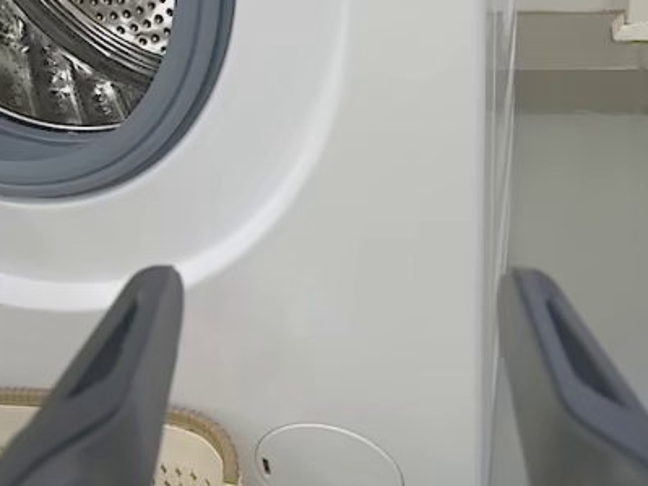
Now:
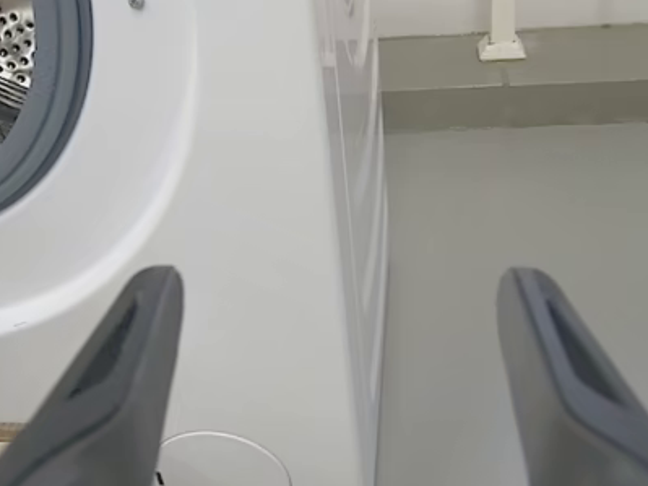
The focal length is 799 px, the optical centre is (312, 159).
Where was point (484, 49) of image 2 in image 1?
[619, 29]
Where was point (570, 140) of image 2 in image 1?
out of view
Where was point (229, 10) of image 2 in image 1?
out of view
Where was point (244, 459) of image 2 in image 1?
[360, 454]
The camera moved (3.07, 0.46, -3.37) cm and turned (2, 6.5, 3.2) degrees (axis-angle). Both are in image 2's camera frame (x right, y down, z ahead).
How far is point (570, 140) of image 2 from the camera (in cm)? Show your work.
Same point in image 1: out of view, so can't triangulate
Estimated depth ≈ 113.5 cm
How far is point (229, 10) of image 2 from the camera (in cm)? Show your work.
Same point in image 1: out of view, so can't triangulate
Estimated depth ≈ 39.4 cm
